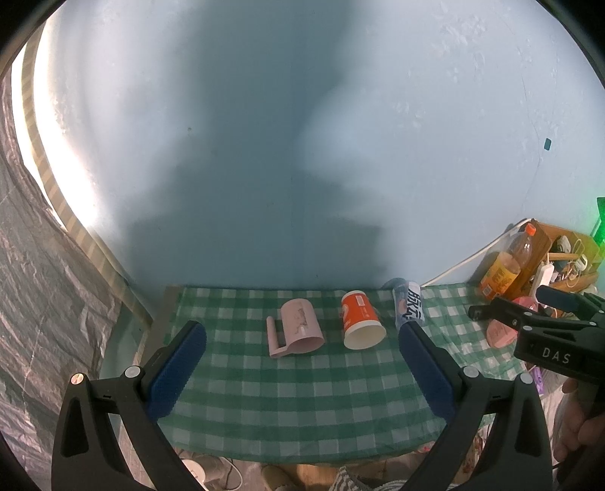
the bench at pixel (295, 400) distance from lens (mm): 378
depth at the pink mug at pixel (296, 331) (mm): 418
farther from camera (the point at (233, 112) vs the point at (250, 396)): point at (250, 396)
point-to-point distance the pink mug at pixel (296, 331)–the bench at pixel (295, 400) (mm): 141
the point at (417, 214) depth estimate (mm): 421
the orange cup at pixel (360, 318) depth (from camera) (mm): 430
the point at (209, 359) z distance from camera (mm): 427
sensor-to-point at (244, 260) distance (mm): 503
